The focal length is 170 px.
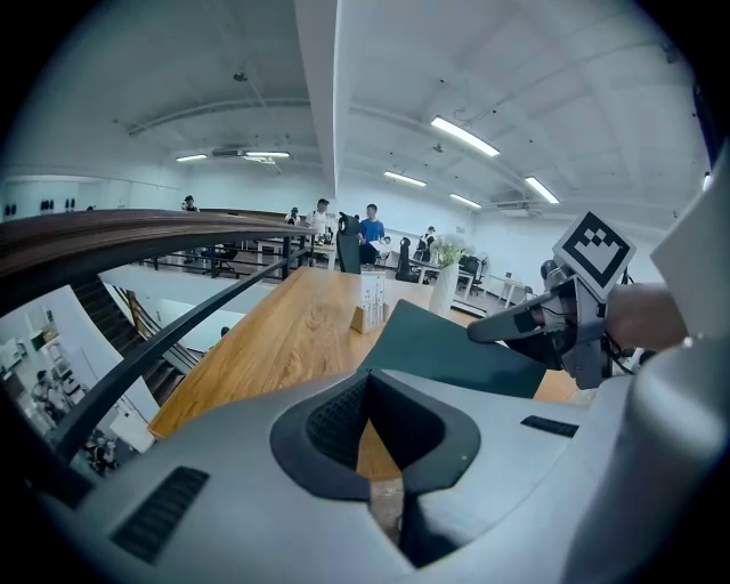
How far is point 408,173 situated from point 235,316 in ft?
19.272

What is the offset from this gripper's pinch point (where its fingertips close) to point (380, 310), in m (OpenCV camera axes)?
(0.031, 0.007, 0.348)

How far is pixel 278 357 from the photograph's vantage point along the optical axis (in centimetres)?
26.5

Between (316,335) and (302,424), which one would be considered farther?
(316,335)

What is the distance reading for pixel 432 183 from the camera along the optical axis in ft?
16.463

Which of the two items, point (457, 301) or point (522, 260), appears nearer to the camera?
point (457, 301)

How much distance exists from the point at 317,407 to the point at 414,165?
18.770 ft

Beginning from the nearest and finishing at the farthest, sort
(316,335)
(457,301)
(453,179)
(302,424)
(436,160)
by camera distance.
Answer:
(302,424)
(316,335)
(457,301)
(436,160)
(453,179)

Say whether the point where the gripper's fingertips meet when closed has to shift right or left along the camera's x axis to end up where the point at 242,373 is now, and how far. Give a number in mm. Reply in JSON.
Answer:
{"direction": "left", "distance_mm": 193}

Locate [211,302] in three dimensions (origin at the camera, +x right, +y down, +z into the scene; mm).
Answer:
(-418, 39, 374)

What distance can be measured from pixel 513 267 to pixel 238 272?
766.9 cm

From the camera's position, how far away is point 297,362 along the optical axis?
0.268 m

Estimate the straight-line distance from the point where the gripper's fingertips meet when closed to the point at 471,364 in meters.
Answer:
0.125

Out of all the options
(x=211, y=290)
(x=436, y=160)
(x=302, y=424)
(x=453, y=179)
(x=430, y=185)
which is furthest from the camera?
(x=430, y=185)

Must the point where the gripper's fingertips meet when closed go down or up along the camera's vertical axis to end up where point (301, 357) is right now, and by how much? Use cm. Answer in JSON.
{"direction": "down", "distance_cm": 6.8}

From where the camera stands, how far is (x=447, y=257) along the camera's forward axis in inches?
20.67

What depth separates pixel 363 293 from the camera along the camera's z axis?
1.331 feet

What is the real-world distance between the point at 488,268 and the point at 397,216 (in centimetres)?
391.2

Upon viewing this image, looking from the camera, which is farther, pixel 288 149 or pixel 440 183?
pixel 440 183

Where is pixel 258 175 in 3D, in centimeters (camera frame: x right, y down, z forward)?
(-332.6, -351.9, 425.0)

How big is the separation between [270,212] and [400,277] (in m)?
4.367

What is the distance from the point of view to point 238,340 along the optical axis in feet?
0.896

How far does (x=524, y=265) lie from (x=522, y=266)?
5.4cm

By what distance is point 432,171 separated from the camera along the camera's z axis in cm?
436.9

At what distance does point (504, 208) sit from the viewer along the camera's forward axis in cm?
468.2

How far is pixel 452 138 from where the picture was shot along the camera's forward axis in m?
2.657

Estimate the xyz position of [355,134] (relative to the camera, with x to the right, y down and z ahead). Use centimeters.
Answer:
(-24.5, -359.6, 320.1)
